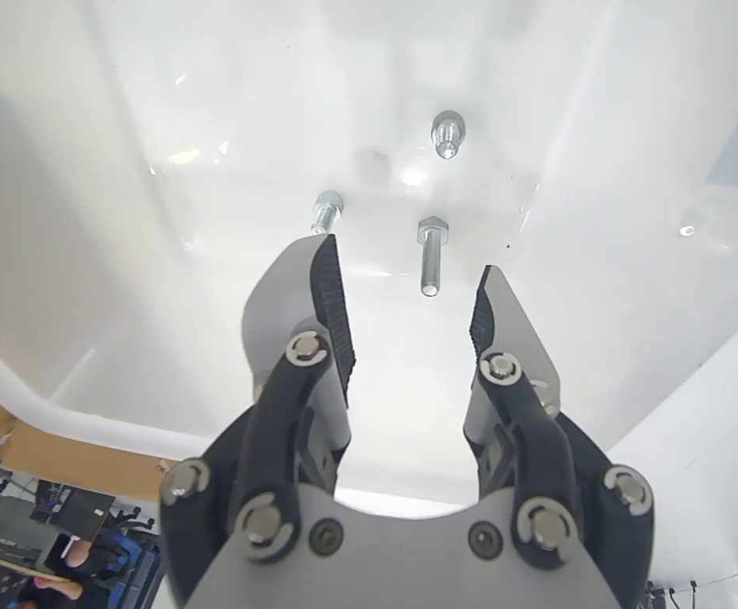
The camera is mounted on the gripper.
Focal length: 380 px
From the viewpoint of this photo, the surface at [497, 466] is 8.0 cm away.
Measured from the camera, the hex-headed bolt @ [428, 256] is 16.3 cm away.
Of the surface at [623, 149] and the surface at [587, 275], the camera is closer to the surface at [623, 149].
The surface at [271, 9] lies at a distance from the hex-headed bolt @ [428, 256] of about 10.7 cm.
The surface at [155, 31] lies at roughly 13.0 cm from the camera.
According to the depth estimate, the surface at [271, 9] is 11.8 cm from the camera.
